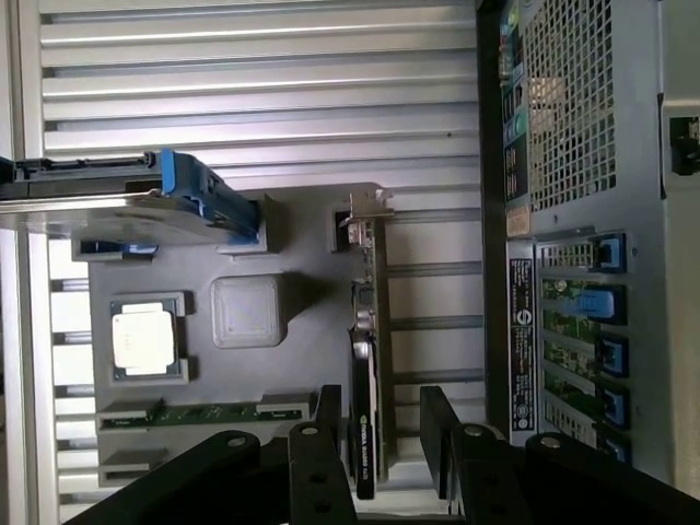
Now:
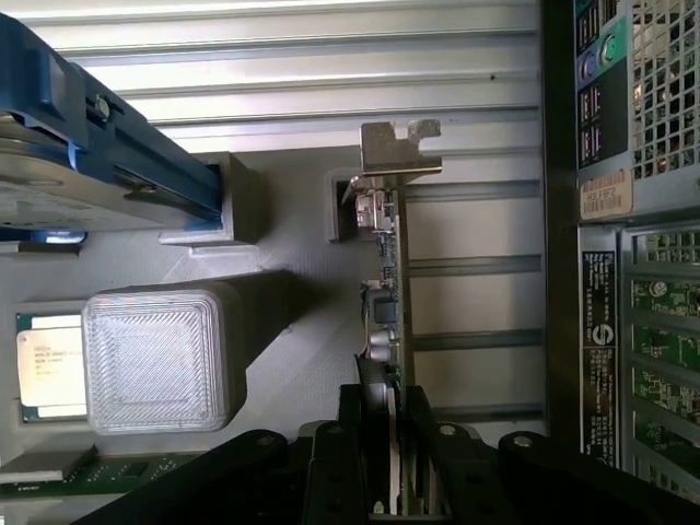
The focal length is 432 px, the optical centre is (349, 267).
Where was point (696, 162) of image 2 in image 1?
[553, 204]
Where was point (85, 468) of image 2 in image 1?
[158, 412]
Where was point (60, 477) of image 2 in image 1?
[144, 415]
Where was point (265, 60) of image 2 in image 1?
[285, 122]
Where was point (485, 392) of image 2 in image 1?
[443, 360]
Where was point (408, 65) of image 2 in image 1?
[388, 125]
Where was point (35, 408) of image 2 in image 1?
[124, 369]
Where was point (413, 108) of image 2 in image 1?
[392, 156]
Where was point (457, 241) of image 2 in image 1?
[423, 251]
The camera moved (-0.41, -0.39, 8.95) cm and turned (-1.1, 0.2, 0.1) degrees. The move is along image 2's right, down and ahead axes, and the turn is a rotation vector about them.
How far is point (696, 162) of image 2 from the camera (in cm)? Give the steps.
In image 1: (553, 204)
Lens distortion: small
With the camera's turn undone = (553, 204) rotated by (1.1, -0.2, -0.1) degrees = (552, 195)
Disparity in x = 552 − 696 = -144 px
Pixels from centre = 552 − 349 = 203 px
Depth = (focal length × move right − pixels from centre × move ahead) ÷ disparity = (432 × (-0.41) − 203 × 8.95) ÷ (-144) = (-177.12 − 1816.85) ÷ (-144) = -1993.97 ÷ (-144) = 13.8 cm
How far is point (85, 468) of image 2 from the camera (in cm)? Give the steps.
In image 1: (158, 412)
Lens distortion: small
With the camera's turn undone = (158, 412) rotated by (1.1, -0.2, -0.1) degrees = (158, 403)
Disparity in x = 158 − 85 = 73 px
Pixels from centre = 158 − 349 = -191 px
Depth = (focal length × move right − pixels from centre × move ahead) ÷ disparity = (432 × (-0.41) − (-191) × 8.95) ÷ 73 = (-177.12 − (-1709.45)) ÷ 73 = 1532.33 ÷ 73 = 21.0 cm
